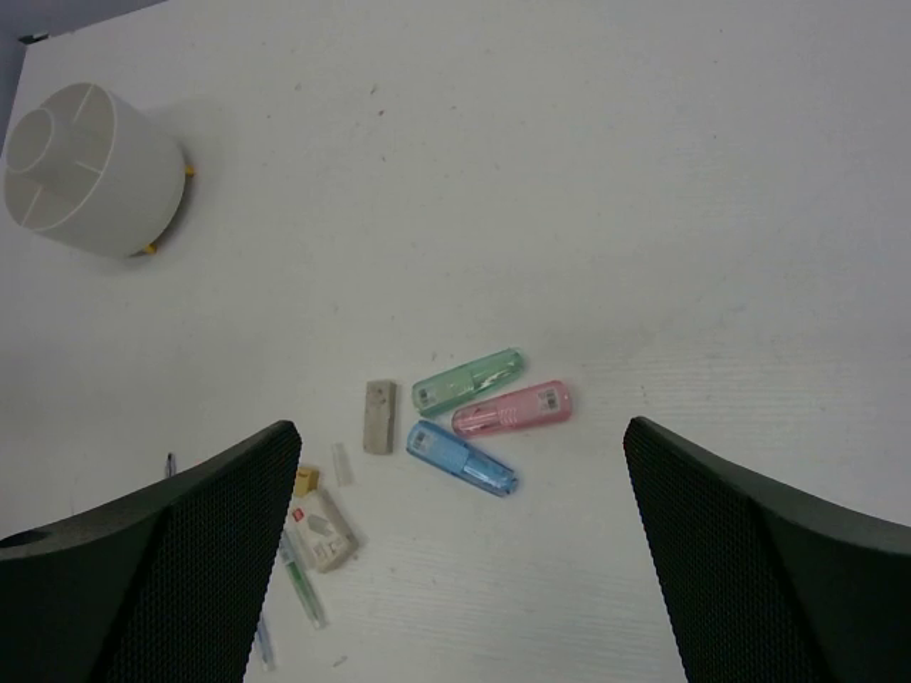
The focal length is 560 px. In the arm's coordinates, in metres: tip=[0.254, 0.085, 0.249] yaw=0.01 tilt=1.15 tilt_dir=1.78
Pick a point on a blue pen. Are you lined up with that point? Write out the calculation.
Blue pen: pixel (432, 444)
Where the gripper would land if lowered straight down: (608, 456)
Error right in the image: about -0.120 m
Error up in the image: about 0.009 m
Image right, in the arm's axes = (cos(yaw), sin(yaw)) = (cos(0.01), sin(0.01)) = (1.000, 0.010)
Image up, in the arm's axes = (-sin(yaw), cos(yaw)) = (-0.010, 1.000)
Move = error right * image right + error up * image up = -0.120 * (1.000, 0.010) + 0.009 * (-0.010, 1.000) = (-0.120, 0.008) m
Goal = tip + move = (0.254, 0.085) + (-0.120, 0.008) = (0.134, 0.093) m
Length of the move = sqrt((-0.120)^2 + 0.008^2) = 0.120 m
Lined up (within 0.02 m)? 0.120 >= 0.02, so no
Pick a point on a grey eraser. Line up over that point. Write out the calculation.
Grey eraser: pixel (380, 390)
Where the gripper would land if lowered straight down: (608, 456)
Error right in the image: about -0.166 m
Error up in the image: about 0.051 m
Image right, in the arm's axes = (cos(yaw), sin(yaw)) = (cos(0.01), sin(0.01)) = (1.000, 0.010)
Image up, in the arm's axes = (-sin(yaw), cos(yaw)) = (-0.010, 1.000)
Move = error right * image right + error up * image up = -0.166 * (1.000, 0.010) + 0.051 * (-0.010, 1.000) = (-0.167, 0.049) m
Goal = tip + move = (0.254, 0.085) + (-0.167, 0.049) = (0.087, 0.134) m
Length of the move = sqrt((-0.167)^2 + 0.049^2) = 0.174 m
Lined up before the move (within 0.02 m)? 0.174 >= 0.02, so no
